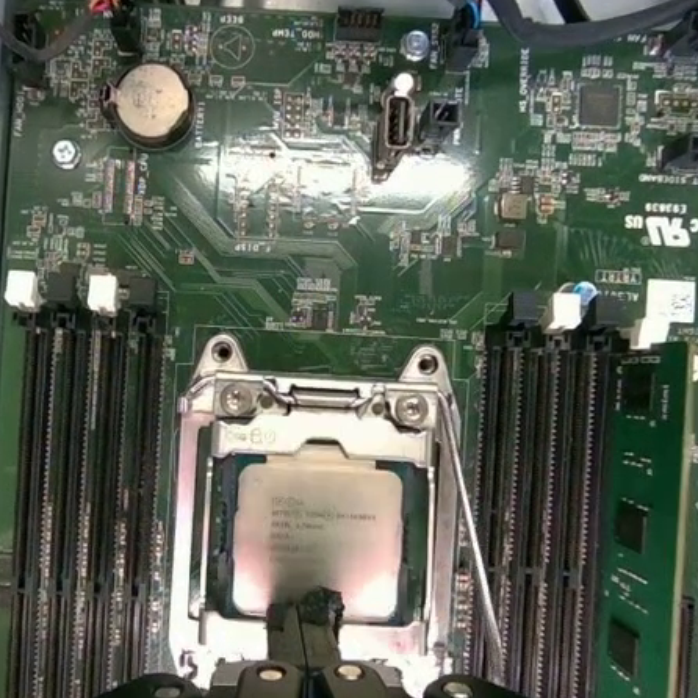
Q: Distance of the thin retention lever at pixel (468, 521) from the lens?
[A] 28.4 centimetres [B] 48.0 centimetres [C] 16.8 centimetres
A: C
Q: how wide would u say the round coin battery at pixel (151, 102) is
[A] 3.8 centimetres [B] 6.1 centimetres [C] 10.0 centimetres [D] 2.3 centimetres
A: D
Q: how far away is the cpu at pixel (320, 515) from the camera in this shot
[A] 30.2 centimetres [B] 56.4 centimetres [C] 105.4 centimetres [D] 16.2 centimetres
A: D
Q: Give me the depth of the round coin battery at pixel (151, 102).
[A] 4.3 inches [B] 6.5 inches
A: B
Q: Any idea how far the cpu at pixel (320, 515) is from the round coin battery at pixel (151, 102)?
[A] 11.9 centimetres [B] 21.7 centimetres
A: A
